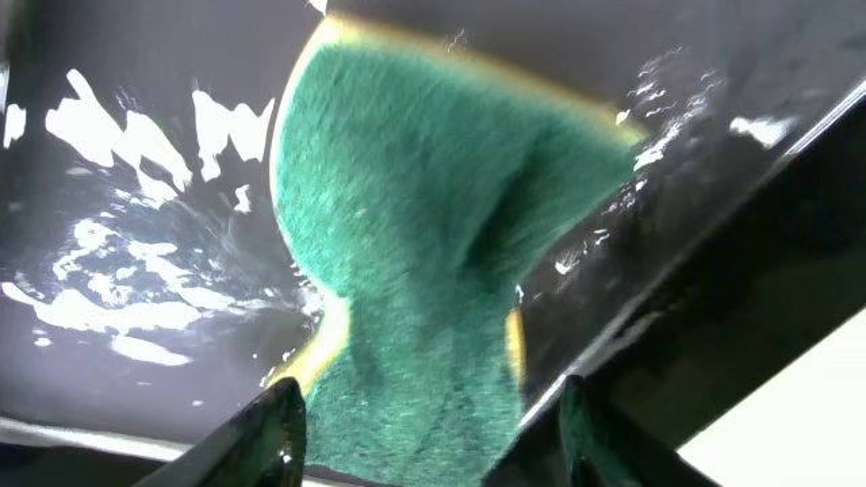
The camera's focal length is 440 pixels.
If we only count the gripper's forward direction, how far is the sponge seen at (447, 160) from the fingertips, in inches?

0.7 in.

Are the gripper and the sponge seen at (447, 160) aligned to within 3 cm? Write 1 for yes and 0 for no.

0

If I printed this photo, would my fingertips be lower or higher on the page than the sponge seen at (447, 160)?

Lower.

